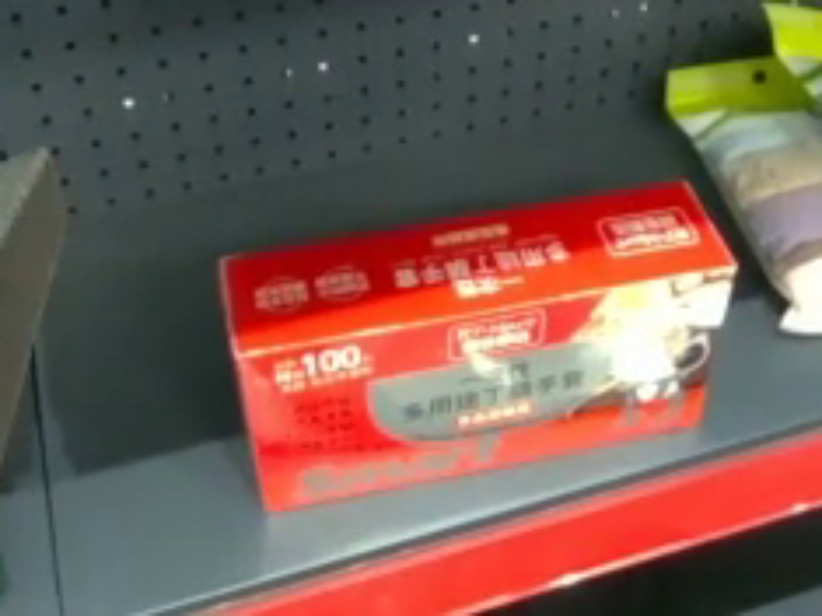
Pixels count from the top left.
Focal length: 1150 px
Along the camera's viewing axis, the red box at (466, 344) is 52.8 centimetres out.
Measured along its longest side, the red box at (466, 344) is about 23.2 centimetres.
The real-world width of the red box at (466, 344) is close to 13.1 centimetres.
